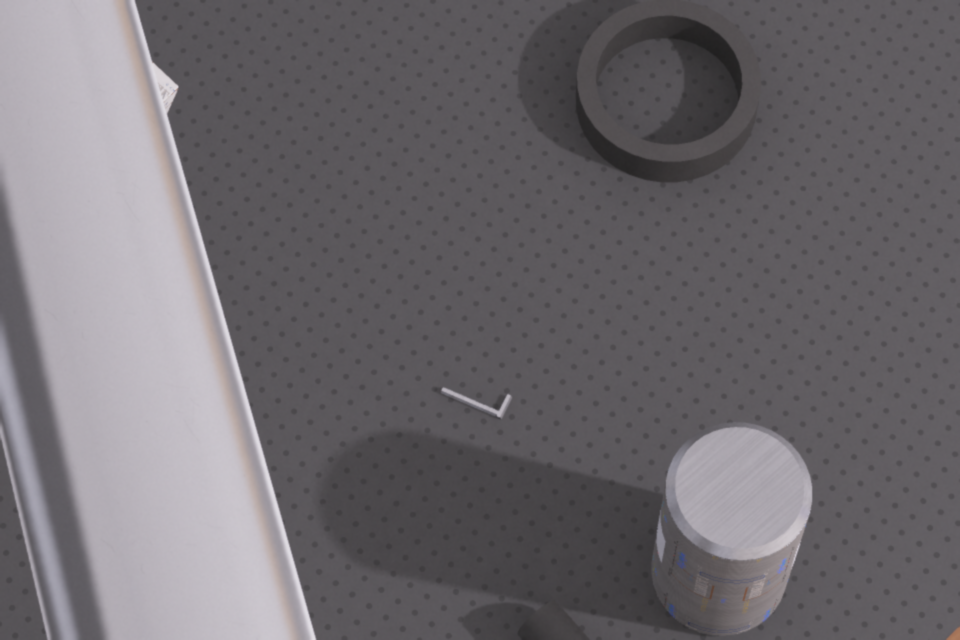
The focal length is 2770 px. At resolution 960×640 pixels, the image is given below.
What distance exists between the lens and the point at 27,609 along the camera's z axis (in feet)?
4.428

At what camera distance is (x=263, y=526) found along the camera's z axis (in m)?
0.831

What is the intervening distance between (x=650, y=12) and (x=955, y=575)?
33.5 cm

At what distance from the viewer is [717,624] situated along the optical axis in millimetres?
1323

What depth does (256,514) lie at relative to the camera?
0.832 meters

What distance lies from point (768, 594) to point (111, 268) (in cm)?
52.7

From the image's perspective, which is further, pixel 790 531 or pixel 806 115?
pixel 806 115

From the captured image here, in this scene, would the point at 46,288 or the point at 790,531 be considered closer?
the point at 46,288

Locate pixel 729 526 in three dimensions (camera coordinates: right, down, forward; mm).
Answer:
(111, 92, 1237)

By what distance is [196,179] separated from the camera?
144.3 centimetres

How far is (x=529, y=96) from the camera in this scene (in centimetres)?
146.2

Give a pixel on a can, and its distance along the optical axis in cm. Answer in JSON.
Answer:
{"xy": [729, 527], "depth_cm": 123.7}

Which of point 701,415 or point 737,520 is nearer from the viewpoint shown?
point 737,520

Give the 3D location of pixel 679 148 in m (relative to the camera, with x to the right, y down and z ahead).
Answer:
(0.102, -0.088, 1.423)

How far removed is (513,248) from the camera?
4.682 ft

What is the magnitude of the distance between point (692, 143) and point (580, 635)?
0.269m

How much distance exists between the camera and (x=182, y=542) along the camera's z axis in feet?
2.657

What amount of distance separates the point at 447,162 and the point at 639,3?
0.132 meters
